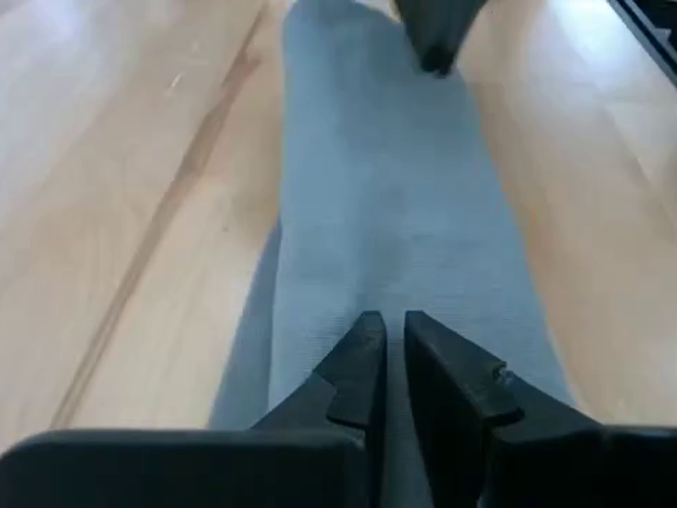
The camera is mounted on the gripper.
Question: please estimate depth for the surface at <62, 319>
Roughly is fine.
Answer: 14 centimetres

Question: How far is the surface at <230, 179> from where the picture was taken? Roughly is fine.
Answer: 19 centimetres

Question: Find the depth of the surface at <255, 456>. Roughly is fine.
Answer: 3 centimetres

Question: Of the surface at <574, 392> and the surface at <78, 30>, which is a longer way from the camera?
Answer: the surface at <78, 30>

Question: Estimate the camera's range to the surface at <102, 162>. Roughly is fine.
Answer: 19 centimetres

